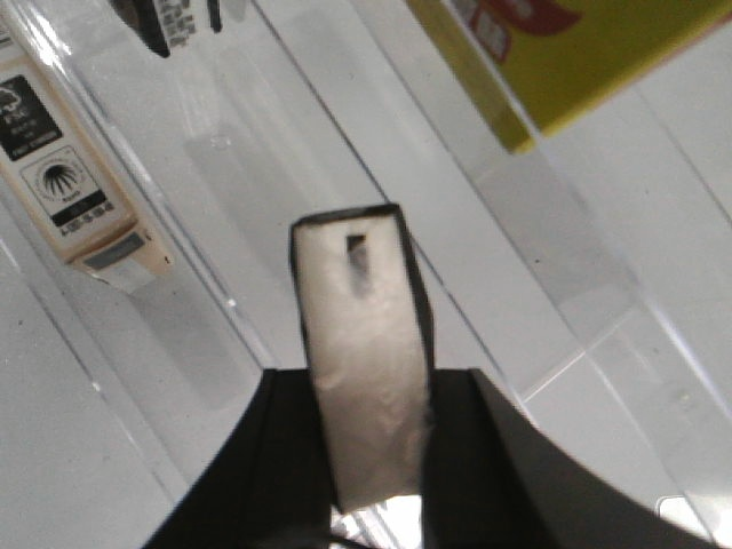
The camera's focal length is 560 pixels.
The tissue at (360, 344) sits 9.1 cm from the camera.
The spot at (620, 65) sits 10.5 cm from the camera.
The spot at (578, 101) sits 11.7 cm from the camera.
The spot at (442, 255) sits 27.3 cm from the camera.
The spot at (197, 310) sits 24.3 cm from the camera.
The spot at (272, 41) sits 26.8 cm from the camera.
